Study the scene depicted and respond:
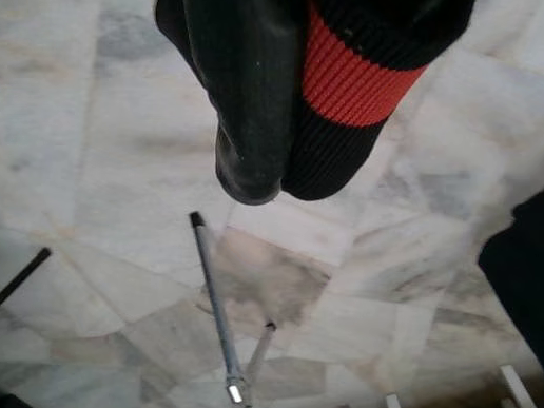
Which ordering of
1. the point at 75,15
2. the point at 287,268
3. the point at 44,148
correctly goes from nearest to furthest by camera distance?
1. the point at 75,15
2. the point at 44,148
3. the point at 287,268

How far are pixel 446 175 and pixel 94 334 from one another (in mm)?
987

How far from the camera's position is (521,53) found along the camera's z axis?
2.502ft

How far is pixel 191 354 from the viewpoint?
4.041 ft

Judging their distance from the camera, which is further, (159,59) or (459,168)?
(459,168)

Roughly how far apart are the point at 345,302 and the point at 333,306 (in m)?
0.034

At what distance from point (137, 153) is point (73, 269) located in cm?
36.2

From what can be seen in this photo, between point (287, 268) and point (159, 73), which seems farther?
point (287, 268)

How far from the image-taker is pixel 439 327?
4.034 feet

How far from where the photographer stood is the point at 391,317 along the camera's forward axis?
1190 mm

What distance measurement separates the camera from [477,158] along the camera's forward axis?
88.9cm

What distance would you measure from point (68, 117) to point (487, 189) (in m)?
0.891

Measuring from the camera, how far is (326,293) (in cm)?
111.0

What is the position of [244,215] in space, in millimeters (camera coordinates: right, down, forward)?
(-62, 25, 935)

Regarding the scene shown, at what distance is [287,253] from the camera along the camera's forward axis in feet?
3.323

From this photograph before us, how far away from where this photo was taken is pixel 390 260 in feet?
3.448

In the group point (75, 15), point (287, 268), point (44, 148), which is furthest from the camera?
point (287, 268)

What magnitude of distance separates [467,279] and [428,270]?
0.125 m

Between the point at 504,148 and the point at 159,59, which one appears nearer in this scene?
the point at 159,59

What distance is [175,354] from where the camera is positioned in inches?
48.28

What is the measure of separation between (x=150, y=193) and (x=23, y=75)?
0.311m

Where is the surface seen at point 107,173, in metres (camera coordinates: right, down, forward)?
(-0.336, -0.063, 0.861)

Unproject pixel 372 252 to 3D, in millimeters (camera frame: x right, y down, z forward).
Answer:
(247, 119, 1029)
